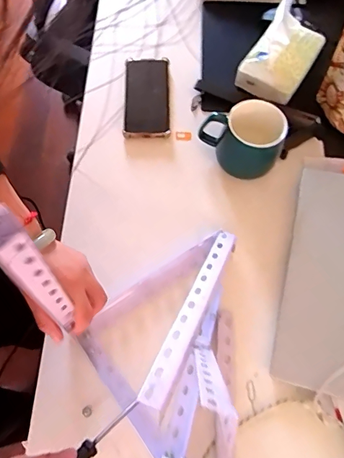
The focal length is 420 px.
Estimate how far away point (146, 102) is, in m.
0.70
